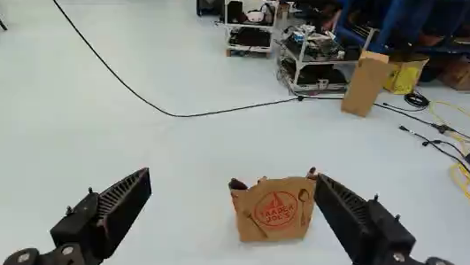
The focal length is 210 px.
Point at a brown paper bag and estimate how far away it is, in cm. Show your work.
Location: (273, 209)
Edge pixels: (235, 210), (312, 207)
Size in the image = √((312 − 235)² + (210 − 207)²) = 77 px
True size ≈ 32.5 cm
Depth = focal length × true size ÷ size in the image = 210 × 32.5 ÷ 77 = 88.6 cm
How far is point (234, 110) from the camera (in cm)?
170.0
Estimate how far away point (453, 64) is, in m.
2.061
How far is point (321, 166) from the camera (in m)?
1.296
